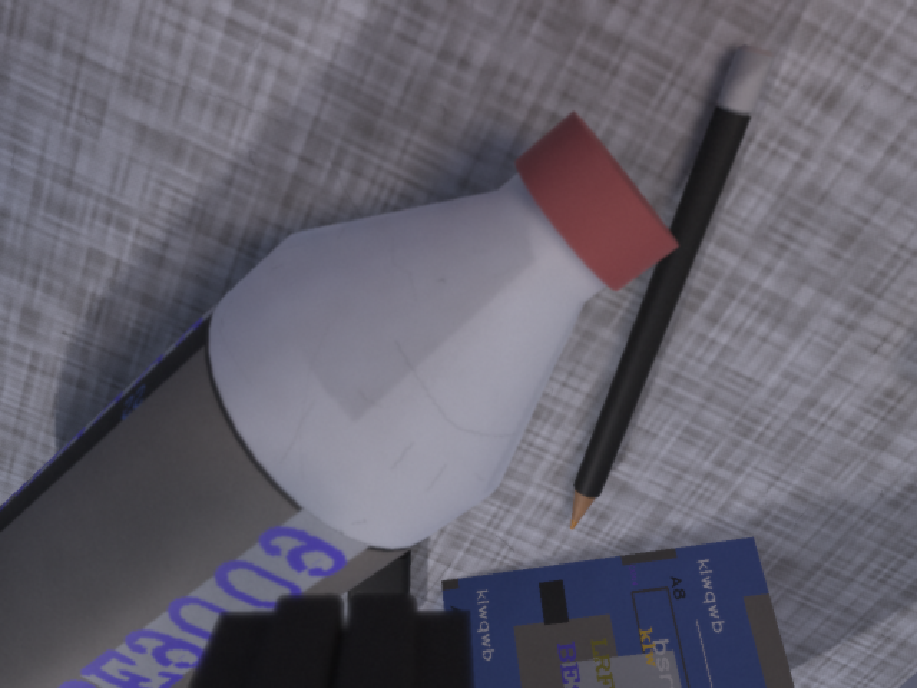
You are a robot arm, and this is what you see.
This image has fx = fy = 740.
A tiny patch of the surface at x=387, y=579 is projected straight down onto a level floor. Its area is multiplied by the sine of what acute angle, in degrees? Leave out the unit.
90
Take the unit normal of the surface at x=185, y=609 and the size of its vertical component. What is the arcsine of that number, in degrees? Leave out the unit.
84
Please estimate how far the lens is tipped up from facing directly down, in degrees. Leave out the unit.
26
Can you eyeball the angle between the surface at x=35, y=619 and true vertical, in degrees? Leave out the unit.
66
